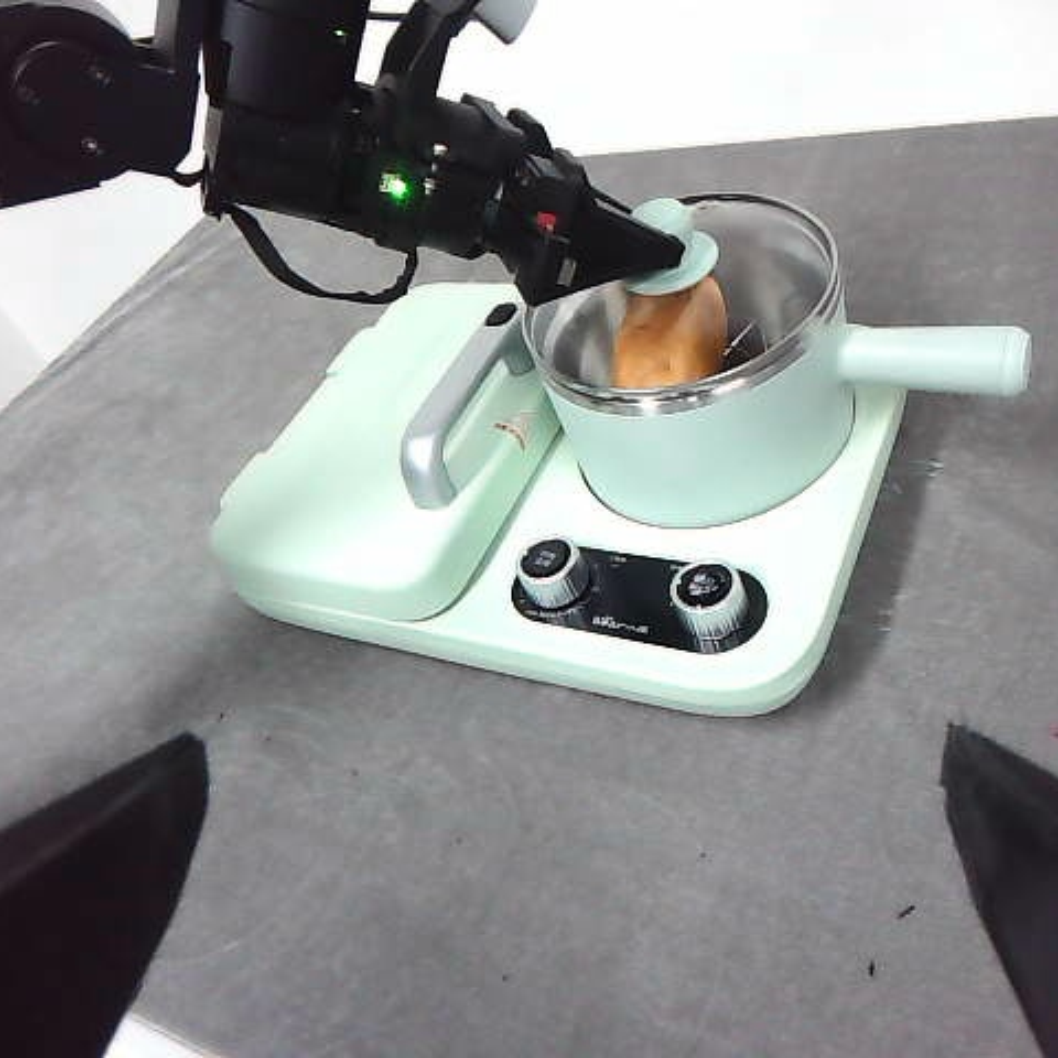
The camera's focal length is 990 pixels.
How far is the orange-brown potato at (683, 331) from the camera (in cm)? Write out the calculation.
Actual size: about 5.6 cm
Endpoints: (615, 345), (725, 323)
Size in pixels = sqrt((725 - 615)^2 + (345 - 323)^2) = 112 px
Depth = focal length * actual size / size in pixels = 990 * 5.6 / 112 = 49.5 cm
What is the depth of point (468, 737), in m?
0.529
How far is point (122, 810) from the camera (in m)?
0.102
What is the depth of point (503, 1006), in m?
0.430
